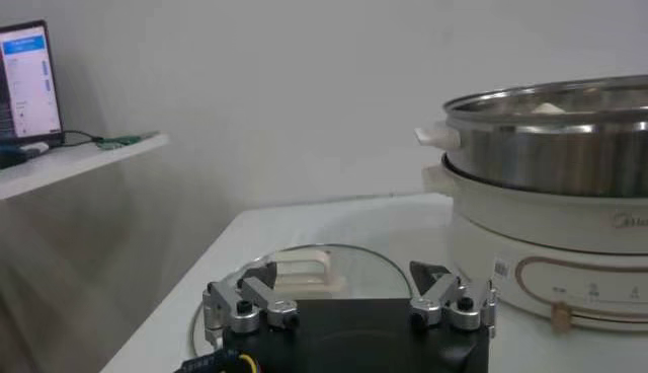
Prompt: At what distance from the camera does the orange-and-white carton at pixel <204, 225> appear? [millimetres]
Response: Not visible

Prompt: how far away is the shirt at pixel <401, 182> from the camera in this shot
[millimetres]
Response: No shirt visible

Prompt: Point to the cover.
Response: <303, 270>

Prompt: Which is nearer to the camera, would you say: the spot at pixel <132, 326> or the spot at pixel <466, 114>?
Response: The spot at pixel <466, 114>

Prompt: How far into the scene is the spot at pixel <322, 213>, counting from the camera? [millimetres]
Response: 721 mm

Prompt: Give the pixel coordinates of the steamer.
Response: <566, 142>

